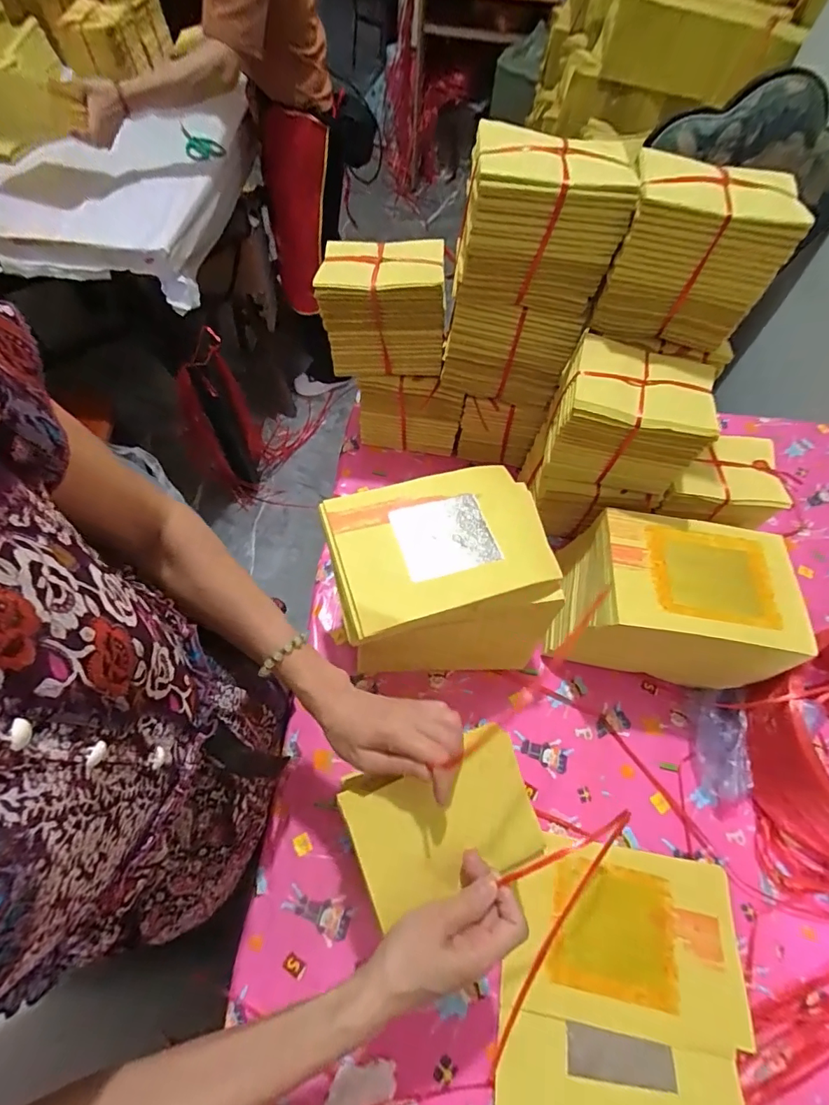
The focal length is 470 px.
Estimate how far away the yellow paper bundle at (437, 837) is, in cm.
42.7
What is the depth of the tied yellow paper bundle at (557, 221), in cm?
53.9
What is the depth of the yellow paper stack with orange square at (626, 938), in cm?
51.8
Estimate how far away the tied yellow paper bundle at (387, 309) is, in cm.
66.2
